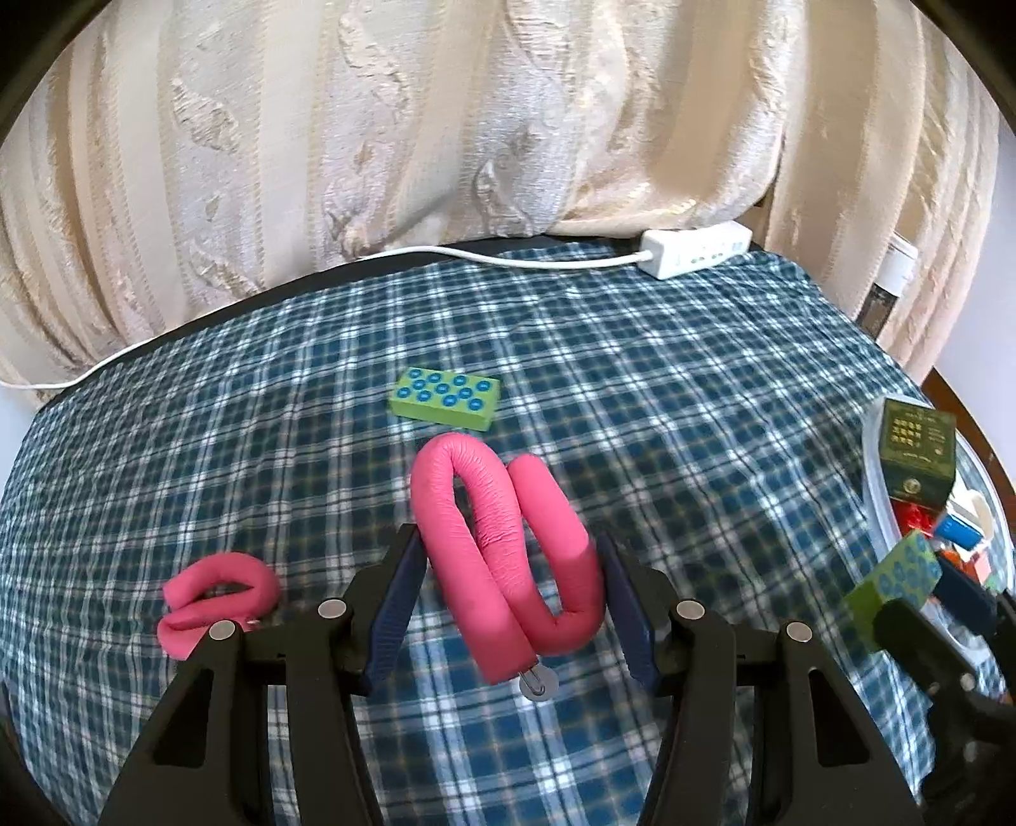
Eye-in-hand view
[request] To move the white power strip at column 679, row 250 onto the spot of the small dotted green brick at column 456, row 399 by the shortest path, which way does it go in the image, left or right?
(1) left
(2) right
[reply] (1)
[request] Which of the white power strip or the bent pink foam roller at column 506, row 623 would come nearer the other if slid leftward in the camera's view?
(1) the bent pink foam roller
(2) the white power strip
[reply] (2)
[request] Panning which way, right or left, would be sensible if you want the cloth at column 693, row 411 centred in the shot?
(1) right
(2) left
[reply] (1)
